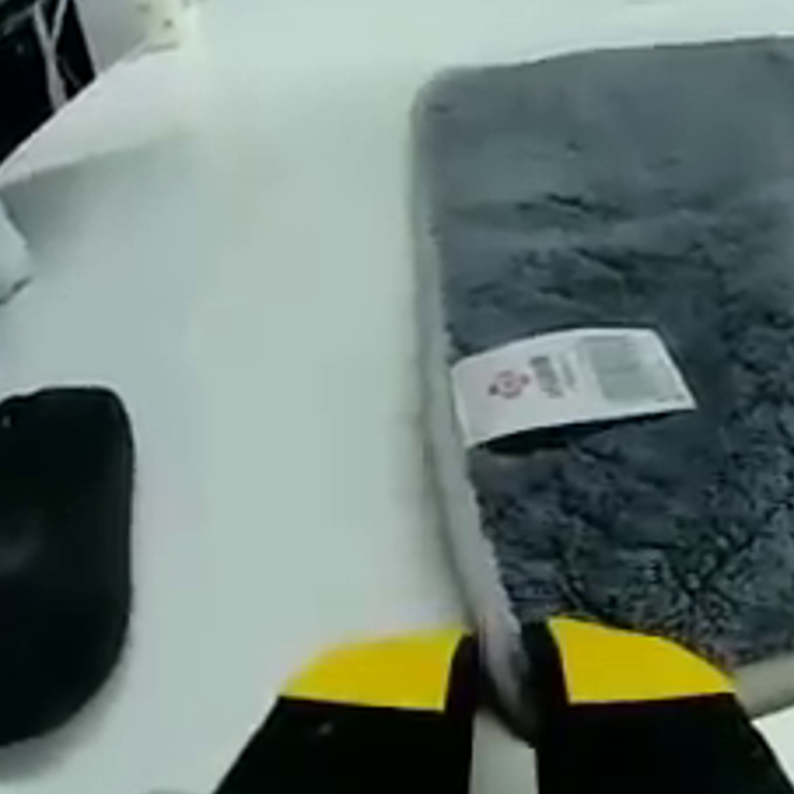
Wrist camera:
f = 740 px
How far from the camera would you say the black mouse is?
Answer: Approx. 4.5 inches.
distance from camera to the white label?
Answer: Approx. 6.8 inches.
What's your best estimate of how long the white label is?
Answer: Approx. 2.0 inches.
